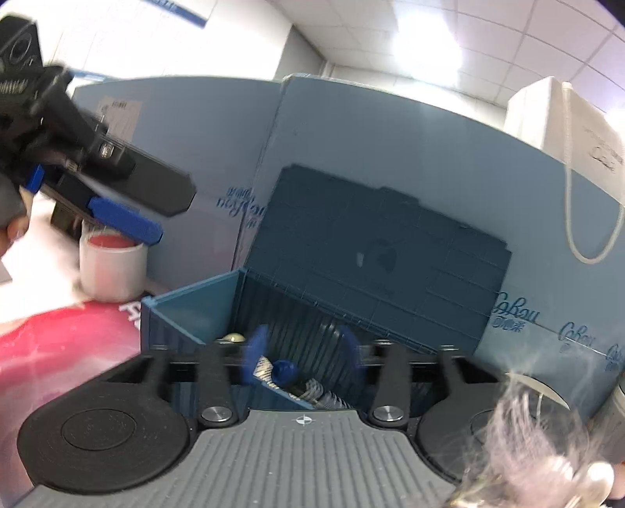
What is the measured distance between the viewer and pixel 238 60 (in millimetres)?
2246

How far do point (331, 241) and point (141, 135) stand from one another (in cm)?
30.2

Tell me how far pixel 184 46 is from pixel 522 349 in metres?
2.603

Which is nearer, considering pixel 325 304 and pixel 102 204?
pixel 102 204

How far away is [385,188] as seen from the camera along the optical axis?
0.218 meters

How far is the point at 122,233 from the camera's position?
0.573 feet

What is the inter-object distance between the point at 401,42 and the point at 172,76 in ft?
10.246

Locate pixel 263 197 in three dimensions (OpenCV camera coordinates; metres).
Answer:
(-0.034, -0.056, 0.258)

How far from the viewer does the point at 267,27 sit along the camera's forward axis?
230.6 cm

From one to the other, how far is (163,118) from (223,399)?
0.361 metres

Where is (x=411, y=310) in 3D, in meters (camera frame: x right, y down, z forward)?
(0.082, 0.038, 0.205)

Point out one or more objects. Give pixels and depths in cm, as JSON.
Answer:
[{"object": "blue cap", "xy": [284, 371], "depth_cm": 22.2}]

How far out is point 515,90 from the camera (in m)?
2.118

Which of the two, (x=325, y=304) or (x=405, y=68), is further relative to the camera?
(x=405, y=68)

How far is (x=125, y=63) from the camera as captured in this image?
1.426m

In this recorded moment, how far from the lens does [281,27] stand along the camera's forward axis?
246.5cm

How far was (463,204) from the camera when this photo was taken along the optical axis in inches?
7.84

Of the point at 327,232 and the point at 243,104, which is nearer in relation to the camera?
the point at 327,232
